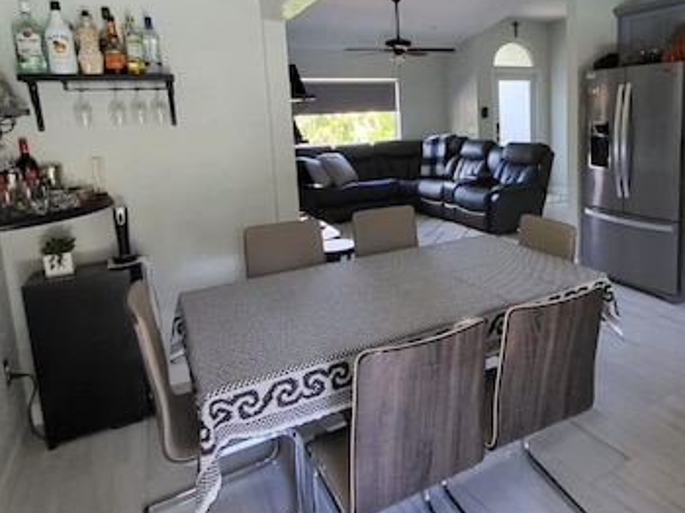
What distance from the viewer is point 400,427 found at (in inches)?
60.1

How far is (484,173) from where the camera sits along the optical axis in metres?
5.87

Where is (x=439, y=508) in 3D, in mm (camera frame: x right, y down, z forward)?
(388, 916, 2048)

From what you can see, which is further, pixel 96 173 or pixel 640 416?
pixel 96 173

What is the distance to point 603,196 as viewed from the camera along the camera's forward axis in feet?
11.7

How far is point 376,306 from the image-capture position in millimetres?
1934

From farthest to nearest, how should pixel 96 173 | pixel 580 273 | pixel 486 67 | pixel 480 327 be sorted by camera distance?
1. pixel 486 67
2. pixel 96 173
3. pixel 580 273
4. pixel 480 327

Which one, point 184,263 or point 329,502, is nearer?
point 329,502

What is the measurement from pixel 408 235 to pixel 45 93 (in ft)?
6.00

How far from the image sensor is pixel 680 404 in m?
2.34

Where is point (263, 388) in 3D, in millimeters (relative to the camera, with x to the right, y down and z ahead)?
(-192, 346, 1573)

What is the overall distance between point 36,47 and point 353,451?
2.17 meters

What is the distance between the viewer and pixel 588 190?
147 inches

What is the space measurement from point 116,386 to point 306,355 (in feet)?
4.71

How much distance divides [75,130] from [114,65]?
0.39 meters

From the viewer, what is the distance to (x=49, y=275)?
269 cm

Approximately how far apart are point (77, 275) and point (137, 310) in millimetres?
1018

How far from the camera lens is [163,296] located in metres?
3.05

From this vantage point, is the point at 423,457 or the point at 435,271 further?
the point at 435,271

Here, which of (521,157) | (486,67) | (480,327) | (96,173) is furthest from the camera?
(486,67)

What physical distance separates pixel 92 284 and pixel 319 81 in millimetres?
5205

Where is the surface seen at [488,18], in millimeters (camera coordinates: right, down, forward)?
(1866, -3059, 6024)

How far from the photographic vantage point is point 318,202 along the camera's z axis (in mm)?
6316
